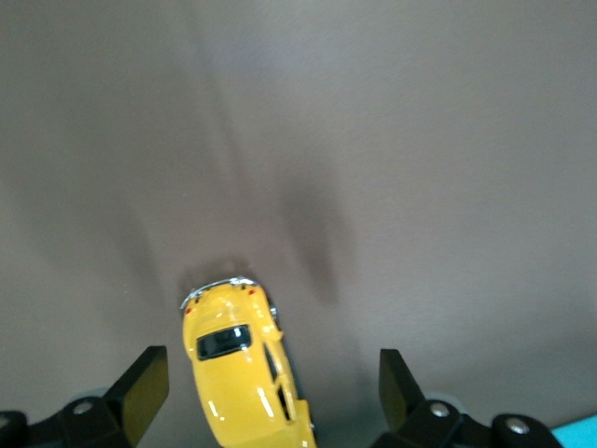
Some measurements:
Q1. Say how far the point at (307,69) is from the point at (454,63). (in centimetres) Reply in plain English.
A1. From the point at (307,69) to the point at (454,63) it is 7.3 centimetres.

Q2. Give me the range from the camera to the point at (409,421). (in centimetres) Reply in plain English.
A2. From the viewpoint of this photo, the point at (409,421) is 9.9 centimetres away.

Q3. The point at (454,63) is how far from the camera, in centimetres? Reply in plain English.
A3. In this image, the depth of the point at (454,63) is roughly 17.7 centimetres.

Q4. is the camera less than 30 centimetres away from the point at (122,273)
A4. yes

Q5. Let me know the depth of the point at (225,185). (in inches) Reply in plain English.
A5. In this image, the depth of the point at (225,185) is roughly 7.2 inches.

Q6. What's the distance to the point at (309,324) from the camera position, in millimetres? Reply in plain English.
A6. The range from the camera to the point at (309,324) is 195 millimetres.

